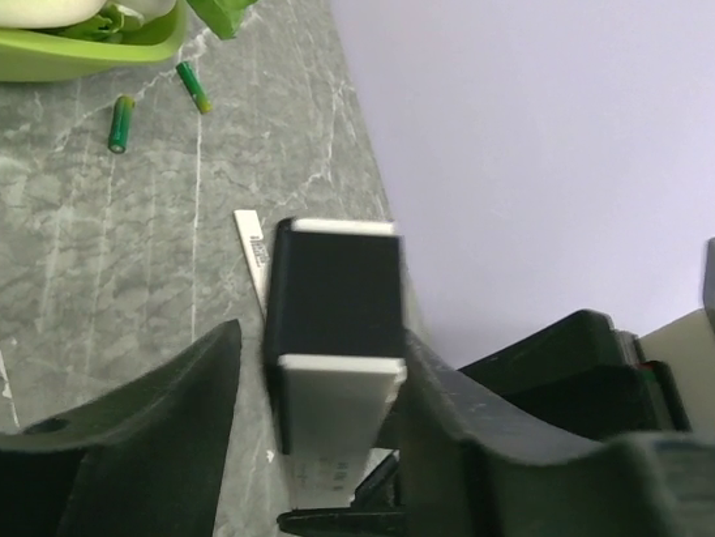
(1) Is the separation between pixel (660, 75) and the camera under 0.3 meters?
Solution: no
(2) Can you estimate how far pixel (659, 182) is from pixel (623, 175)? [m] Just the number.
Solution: 0.043
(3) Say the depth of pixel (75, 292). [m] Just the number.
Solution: 0.278
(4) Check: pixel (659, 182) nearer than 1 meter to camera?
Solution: yes
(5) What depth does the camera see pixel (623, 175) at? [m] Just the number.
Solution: 0.684
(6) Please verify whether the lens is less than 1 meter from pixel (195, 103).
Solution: yes
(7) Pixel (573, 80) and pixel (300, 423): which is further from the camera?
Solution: pixel (573, 80)
